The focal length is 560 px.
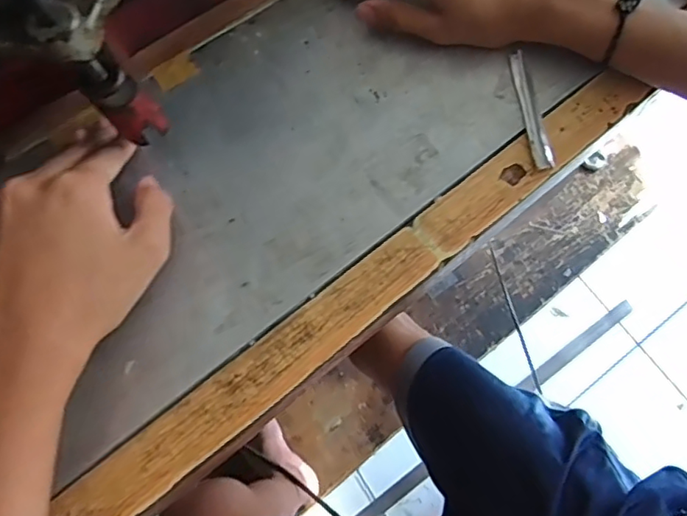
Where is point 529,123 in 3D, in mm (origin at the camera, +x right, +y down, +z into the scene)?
(120, -87, 343)

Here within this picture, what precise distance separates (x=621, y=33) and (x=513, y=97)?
80 mm

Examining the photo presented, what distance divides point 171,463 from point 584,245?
3.403ft

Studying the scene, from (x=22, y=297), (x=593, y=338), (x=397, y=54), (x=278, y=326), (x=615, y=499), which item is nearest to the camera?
(x=22, y=297)

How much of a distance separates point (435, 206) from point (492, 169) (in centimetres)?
4.4

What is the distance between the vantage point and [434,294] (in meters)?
1.193

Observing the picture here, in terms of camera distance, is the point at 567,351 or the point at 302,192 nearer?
the point at 302,192

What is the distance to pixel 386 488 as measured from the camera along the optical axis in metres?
1.103

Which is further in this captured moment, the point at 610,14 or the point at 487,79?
the point at 487,79

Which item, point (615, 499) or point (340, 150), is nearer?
point (340, 150)

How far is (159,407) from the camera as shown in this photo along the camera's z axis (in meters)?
0.334

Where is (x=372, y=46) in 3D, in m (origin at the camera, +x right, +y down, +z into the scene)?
(0.021, -0.150, 0.384)

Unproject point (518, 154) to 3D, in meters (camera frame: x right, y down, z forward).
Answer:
(0.113, -0.067, 0.344)

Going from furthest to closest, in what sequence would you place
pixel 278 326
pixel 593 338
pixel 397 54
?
pixel 593 338 > pixel 397 54 > pixel 278 326

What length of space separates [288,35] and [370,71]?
68mm

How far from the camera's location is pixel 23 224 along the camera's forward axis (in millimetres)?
307

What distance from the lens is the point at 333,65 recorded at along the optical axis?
0.383 meters

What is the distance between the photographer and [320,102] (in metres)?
0.378

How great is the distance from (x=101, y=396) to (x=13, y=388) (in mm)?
54

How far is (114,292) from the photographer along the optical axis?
317 millimetres

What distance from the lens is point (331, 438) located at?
113.7 cm

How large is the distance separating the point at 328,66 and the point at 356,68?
0.064 ft

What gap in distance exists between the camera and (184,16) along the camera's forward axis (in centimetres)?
36.8
